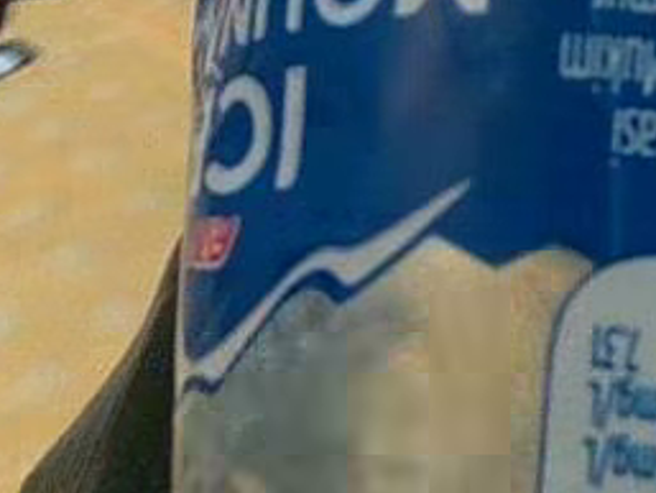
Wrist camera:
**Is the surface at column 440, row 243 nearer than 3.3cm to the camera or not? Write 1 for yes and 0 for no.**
0

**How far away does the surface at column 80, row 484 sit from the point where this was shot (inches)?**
2.8in

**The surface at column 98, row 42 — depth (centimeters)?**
38.6cm

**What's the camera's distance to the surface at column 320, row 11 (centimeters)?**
6.3cm

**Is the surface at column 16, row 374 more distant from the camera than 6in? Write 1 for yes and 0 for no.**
1

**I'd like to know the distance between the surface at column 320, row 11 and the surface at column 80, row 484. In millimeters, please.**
34mm

